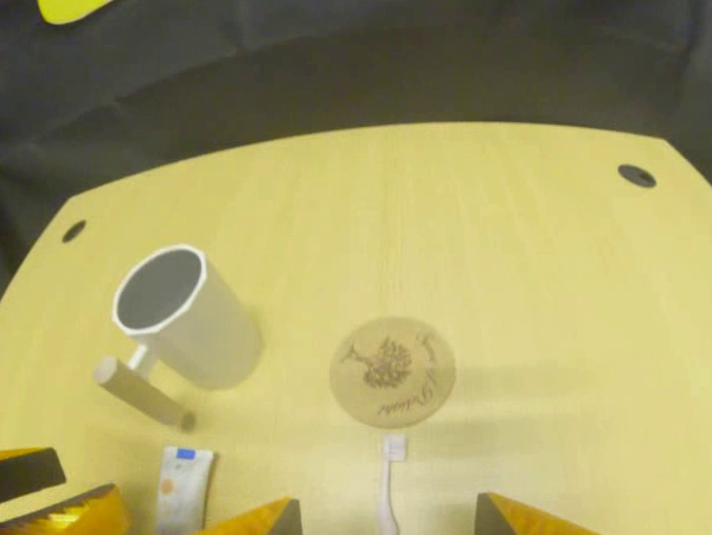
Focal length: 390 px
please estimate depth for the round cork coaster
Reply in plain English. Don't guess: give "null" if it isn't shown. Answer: The camera is 265 mm from the round cork coaster.
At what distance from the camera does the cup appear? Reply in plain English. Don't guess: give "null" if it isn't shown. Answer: Close to 213 mm.
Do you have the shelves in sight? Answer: No
